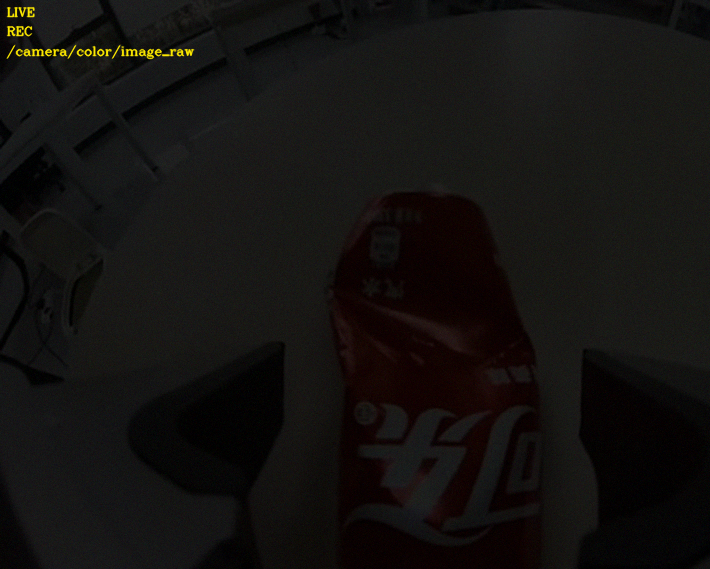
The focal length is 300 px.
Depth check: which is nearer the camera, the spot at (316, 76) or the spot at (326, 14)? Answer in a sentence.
Comparing the spot at (316, 76) with the spot at (326, 14), the nearer to the camera is the spot at (316, 76).

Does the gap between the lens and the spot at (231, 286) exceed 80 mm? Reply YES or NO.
YES.

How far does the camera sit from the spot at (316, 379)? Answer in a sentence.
The picture puts the spot at (316, 379) at a depth of 143 mm.

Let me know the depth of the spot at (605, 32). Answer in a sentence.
The camera sees the spot at (605, 32) at a depth of 229 mm.

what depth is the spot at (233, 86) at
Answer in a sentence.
In this image, the depth of the spot at (233, 86) is roughly 2359 mm.

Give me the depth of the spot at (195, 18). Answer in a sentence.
The spot at (195, 18) appears at a camera distance of 2415 mm.

